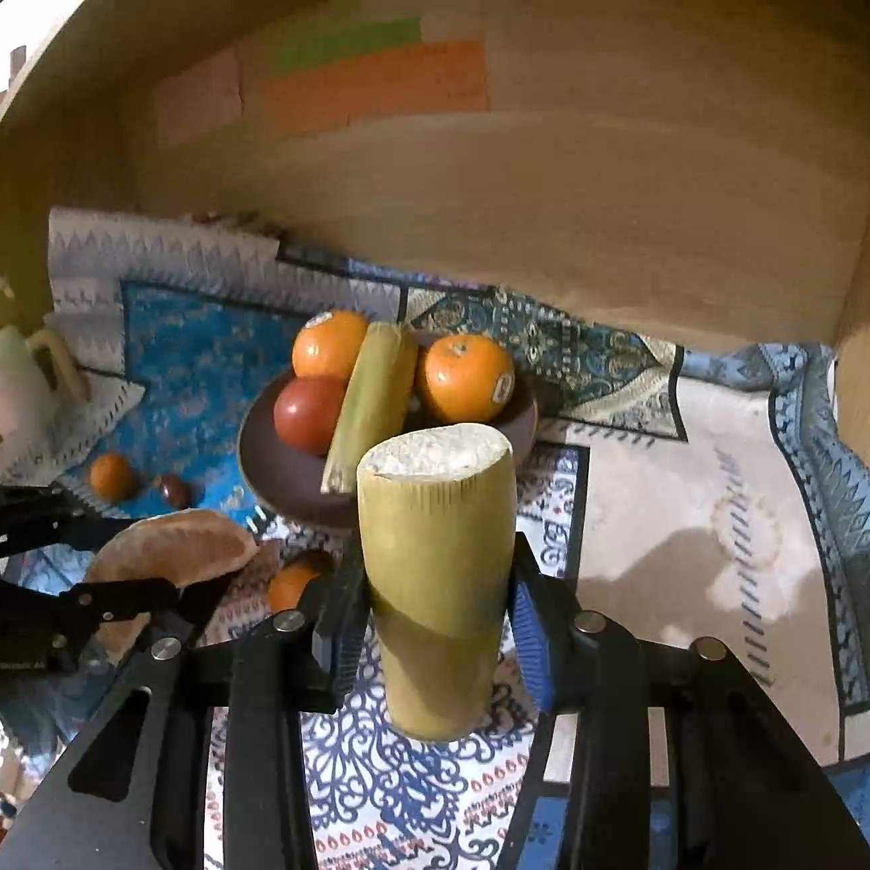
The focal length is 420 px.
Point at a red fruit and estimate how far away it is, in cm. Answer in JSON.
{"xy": [310, 403], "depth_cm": 23.2}
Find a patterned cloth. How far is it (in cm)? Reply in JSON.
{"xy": [697, 496], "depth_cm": 21.3}
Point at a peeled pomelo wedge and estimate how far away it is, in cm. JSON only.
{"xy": [184, 548], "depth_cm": 17.3}
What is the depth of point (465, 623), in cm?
9.3
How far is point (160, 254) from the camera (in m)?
0.260
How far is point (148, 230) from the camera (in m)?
0.244
